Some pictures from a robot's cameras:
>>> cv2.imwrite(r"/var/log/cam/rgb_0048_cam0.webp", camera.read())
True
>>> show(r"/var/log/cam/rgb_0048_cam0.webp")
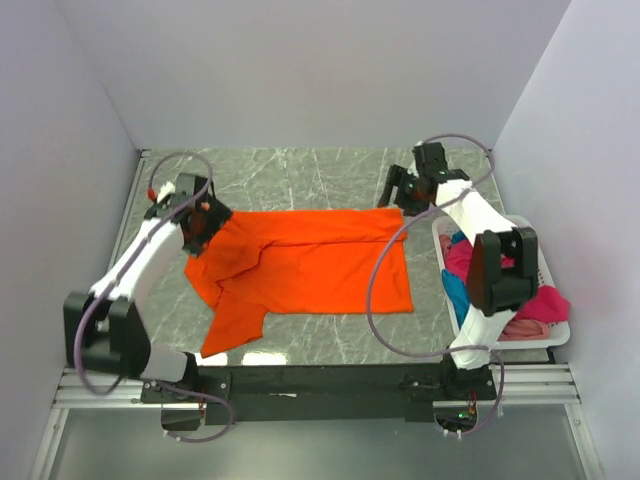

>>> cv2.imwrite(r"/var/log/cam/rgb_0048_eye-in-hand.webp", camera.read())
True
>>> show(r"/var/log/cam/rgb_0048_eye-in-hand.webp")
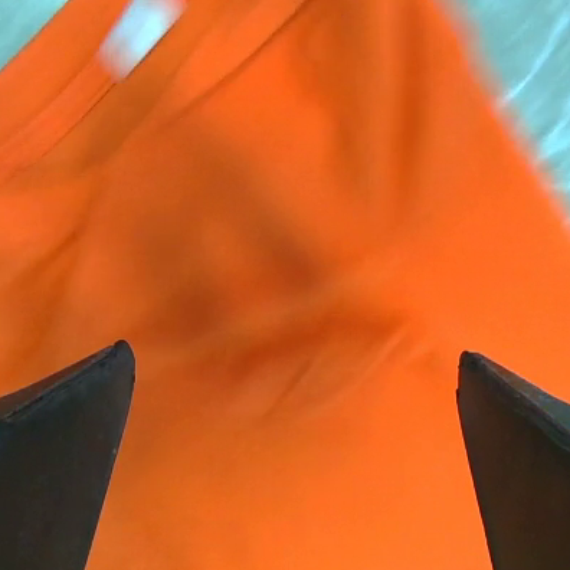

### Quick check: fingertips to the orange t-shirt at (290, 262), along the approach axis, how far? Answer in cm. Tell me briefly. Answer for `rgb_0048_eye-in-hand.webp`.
10.0 centimetres.

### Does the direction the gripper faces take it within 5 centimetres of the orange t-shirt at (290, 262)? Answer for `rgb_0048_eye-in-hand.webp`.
no

